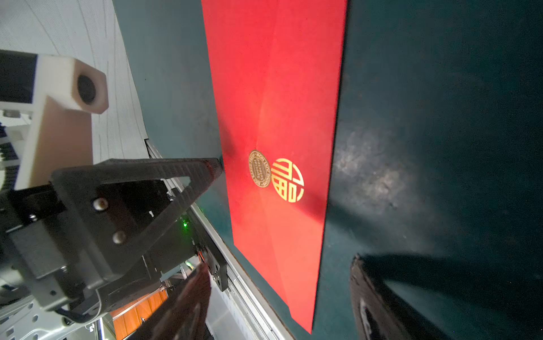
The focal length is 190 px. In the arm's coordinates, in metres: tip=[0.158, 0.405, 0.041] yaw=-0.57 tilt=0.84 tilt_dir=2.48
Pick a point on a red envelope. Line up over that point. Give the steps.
Red envelope: at (276, 43)
Spot straight below the gripper: (313, 245)
Error right in the image ≈ -0.028 m
Error up in the image ≈ 0.099 m
Image right, in the arm's axes = (cos(yaw), sin(yaw)) = (cos(-0.57), sin(-0.57)) = (0.842, -0.540)
Image up, in the arm's axes = (-sin(yaw), cos(yaw)) = (0.540, 0.842)
Move = error right × image right + error up × image up = -0.028 × (0.842, -0.540) + 0.099 × (0.540, 0.842) = (0.030, 0.098) m
Target = tip + move = (0.158, 0.405) + (0.030, 0.098) = (0.188, 0.503) m
Length of the move = √(0.030² + 0.098²) = 0.102 m
Lined up before moving (within 0.02 m)? 0.102 ≥ 0.02, so no
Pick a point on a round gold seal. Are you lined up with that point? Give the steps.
Round gold seal: at (259, 165)
Spot straight below the gripper: (313, 245)
Error right in the image ≈ -0.048 m
Error up in the image ≈ 0.034 m
Image right, in the arm's axes = (cos(yaw), sin(yaw)) = (cos(-0.57), sin(-0.57)) = (0.842, -0.540)
Image up, in the arm's axes = (-sin(yaw), cos(yaw)) = (0.540, 0.842)
Move = error right × image right + error up × image up = -0.048 × (0.842, -0.540) + 0.034 × (0.540, 0.842) = (-0.022, 0.055) m
Target = tip + move = (0.158, 0.405) + (-0.022, 0.055) = (0.136, 0.460) m
Length of the move = √((-0.022)² + 0.055²) = 0.059 m
Lined up (within 0.02 m)? 0.059 ≥ 0.02, so no
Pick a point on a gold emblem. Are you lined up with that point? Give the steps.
Gold emblem: at (287, 184)
Spot straight below the gripper: (313, 245)
Error right in the image ≈ -0.022 m
Error up in the image ≈ 0.030 m
Image right, in the arm's axes = (cos(yaw), sin(yaw)) = (cos(-0.57), sin(-0.57)) = (0.842, -0.540)
Image up, in the arm's axes = (-sin(yaw), cos(yaw)) = (0.540, 0.842)
Move = error right × image right + error up × image up = -0.022 × (0.842, -0.540) + 0.030 × (0.540, 0.842) = (-0.002, 0.037) m
Target = tip + move = (0.158, 0.405) + (-0.002, 0.037) = (0.156, 0.442) m
Length of the move = √((-0.002)² + 0.037²) = 0.037 m
Lined up (within 0.02 m)? 0.037 ≥ 0.02, so no
